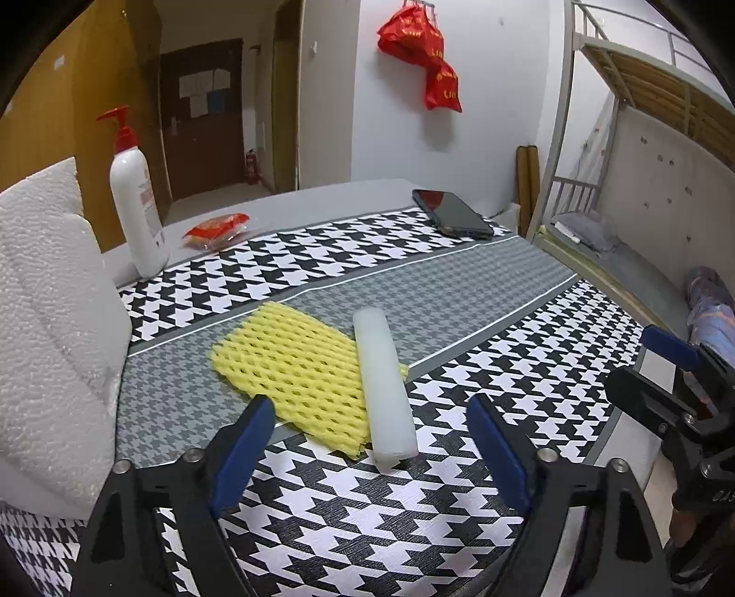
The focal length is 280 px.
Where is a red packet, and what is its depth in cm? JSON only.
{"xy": [216, 228], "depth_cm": 27.8}
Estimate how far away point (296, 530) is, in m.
0.102
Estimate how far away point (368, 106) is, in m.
1.005
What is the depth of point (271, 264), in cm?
26.5
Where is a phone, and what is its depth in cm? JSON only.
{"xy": [453, 214], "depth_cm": 36.4}
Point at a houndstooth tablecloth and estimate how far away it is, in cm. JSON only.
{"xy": [460, 285], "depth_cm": 25.3}
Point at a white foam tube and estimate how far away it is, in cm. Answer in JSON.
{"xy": [384, 391], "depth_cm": 14.3}
